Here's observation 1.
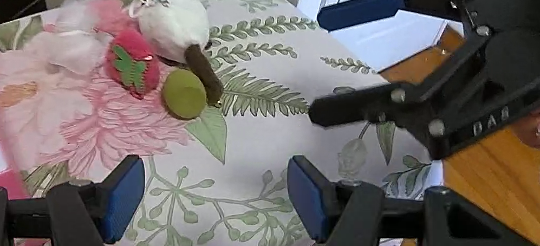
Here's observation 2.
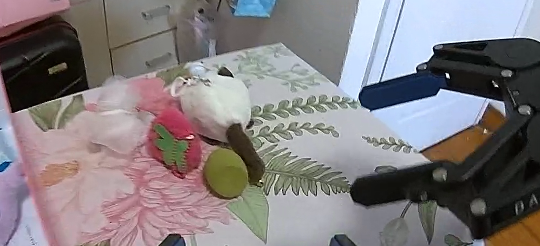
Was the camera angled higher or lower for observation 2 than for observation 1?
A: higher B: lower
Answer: A
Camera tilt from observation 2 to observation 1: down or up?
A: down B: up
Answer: A
